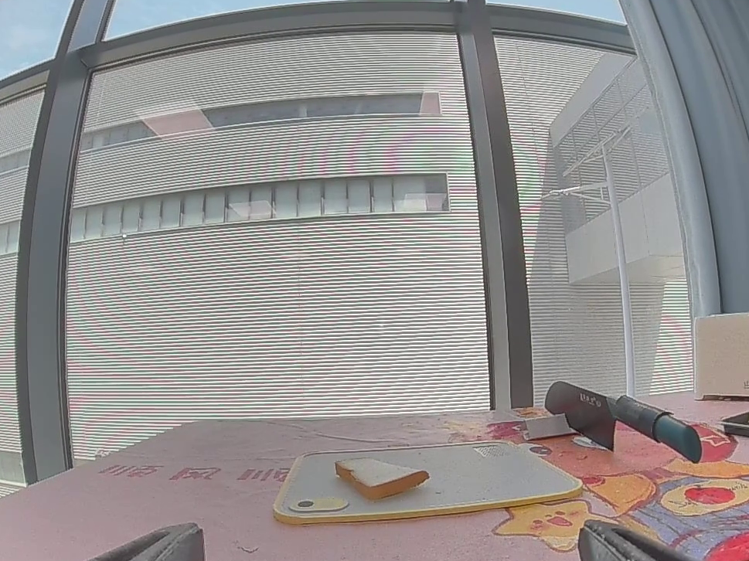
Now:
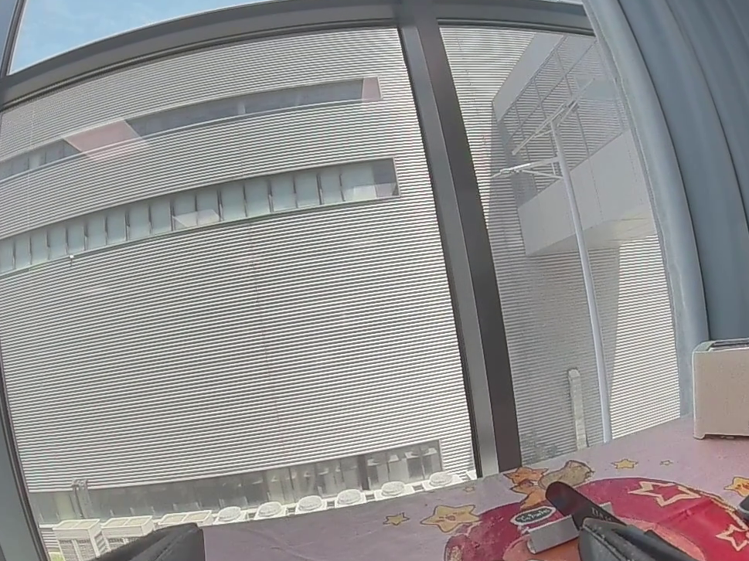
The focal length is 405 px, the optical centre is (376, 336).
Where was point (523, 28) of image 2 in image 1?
[572, 46]
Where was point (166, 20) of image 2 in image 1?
[254, 8]
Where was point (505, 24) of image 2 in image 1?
[554, 37]
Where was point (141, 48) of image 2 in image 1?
[230, 30]
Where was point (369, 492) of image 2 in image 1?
hidden
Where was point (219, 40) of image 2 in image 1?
[299, 30]
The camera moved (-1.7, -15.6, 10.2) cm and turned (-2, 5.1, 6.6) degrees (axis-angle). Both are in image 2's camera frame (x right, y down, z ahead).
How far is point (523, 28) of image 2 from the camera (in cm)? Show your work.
Same point in image 1: (572, 46)
Lens distortion: too large to triangulate
Depth ~ 104.6 cm
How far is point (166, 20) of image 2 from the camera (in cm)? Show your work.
Same point in image 1: (254, 8)
Lens distortion: too large to triangulate
Depth ~ 92.0 cm
